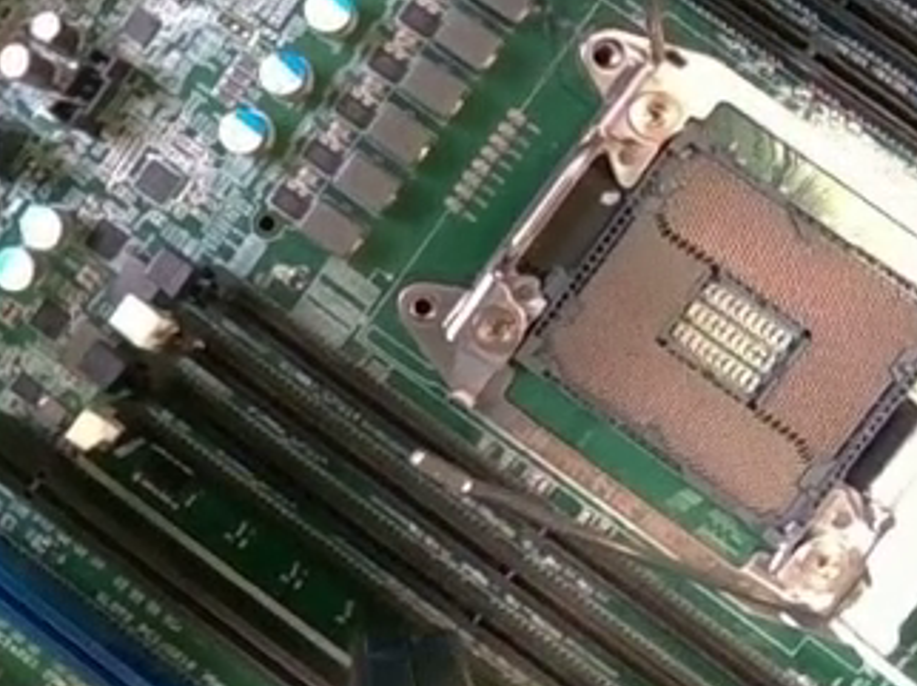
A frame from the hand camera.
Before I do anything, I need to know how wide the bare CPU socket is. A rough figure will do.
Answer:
roughly 6 cm
